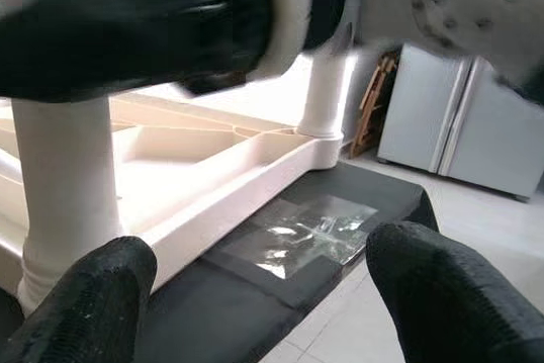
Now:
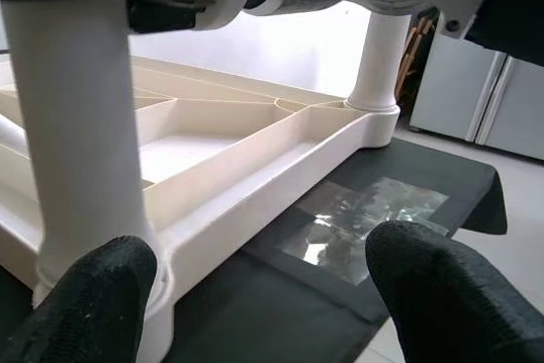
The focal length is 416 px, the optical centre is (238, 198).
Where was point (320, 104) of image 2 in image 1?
[272, 131]
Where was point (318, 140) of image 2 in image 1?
[270, 162]
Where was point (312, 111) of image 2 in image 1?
[266, 137]
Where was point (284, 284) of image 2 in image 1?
[229, 282]
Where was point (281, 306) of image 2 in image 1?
[225, 300]
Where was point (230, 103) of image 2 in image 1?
[192, 130]
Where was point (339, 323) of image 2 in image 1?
[274, 313]
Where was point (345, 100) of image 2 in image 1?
[295, 128]
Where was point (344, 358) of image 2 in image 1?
[276, 340]
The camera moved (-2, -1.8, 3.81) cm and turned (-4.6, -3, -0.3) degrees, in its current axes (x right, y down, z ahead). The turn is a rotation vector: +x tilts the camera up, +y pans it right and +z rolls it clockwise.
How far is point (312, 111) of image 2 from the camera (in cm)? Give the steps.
Same point in image 1: (266, 137)
Lens distortion: small
With the camera's turn undone = (266, 137) rotated by (4.6, 3, 0.3) degrees = (289, 102)
Disparity in x = 289 − 312 = -23 px
Pixels from centre = 289 − 238 = 51 px
Depth = (focal length × move right − pixels from centre × move ahead) / disparity = (416 × (-2) − 51 × 3.81) / (-23) = (-832 − 194.31) / (-23) = -1026.31 / (-23) = 44.6 cm
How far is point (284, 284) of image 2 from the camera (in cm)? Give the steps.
Same point in image 1: (229, 282)
Lens distortion: small
With the camera's turn undone = (229, 282) rotated by (4.6, 3, 0.3) degrees = (250, 248)
Disparity in y = 248 − 284 = -36 px
Pixels from centre = 248 − 198 = 50 px
Depth = (focal length × move down − pixels from centre × move ahead) / disparity = (416 × (-1.8) − 50 × 3.81) / (-36) = (-748.8 − 190.5) / (-36) = -939.3 / (-36) = 26.1 cm
